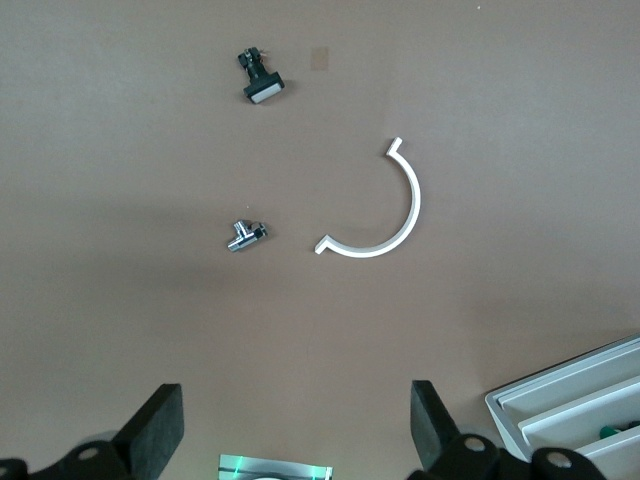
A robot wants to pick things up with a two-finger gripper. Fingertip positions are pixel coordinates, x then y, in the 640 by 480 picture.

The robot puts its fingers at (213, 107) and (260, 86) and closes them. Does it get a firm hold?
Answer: No

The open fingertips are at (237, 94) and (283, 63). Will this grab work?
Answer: Yes

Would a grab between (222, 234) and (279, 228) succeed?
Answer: Yes

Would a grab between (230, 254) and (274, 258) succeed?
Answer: No

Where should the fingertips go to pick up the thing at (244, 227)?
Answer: [[234, 214], [253, 249]]

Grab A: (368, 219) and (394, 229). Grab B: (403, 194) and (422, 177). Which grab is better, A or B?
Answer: B

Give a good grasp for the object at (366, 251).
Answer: [[393, 224], [410, 237]]

